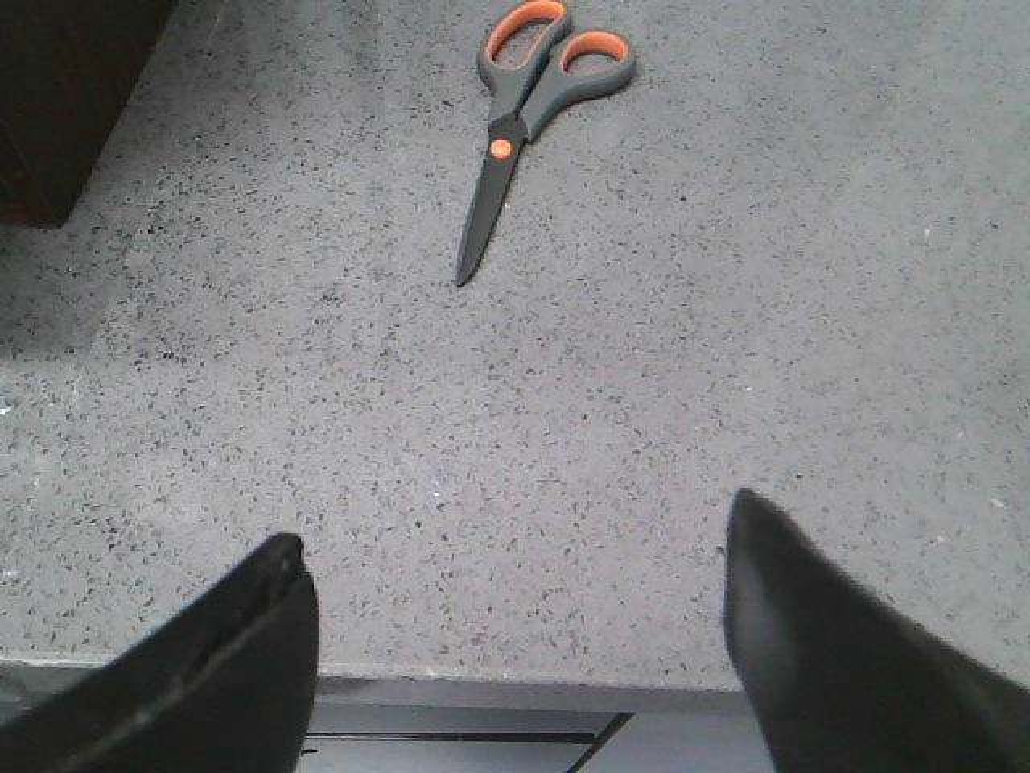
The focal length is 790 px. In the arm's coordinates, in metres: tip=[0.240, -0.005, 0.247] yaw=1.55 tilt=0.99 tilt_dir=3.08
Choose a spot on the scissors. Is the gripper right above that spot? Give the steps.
Scissors: at (535, 89)
Going straight down, the gripper lands at: (502, 768)
Gap right in the image ≈ 0.016 m
Gap up in the image ≈ 0.300 m
Image right, in the arm's axes = (cos(yaw), sin(yaw)) = (cos(1.55), sin(1.55)) = (0.021, 1.000)
Image up, in the arm's axes = (-sin(yaw), cos(yaw)) = (-1.000, 0.021)
Move = gap right × image right + gap up × image up = 0.016 × (0.021, 1.000) + 0.300 × (-1.000, 0.021) = (-0.300, 0.022) m
New position = tip + move = (0.240, -0.005) + (-0.300, 0.022) = (-0.060, 0.017) m
Length of the move = √((-0.300)² + 0.022²) = 0.301 m
Lined up (within 0.02 m)? 0.301 ≥ 0.02, so no
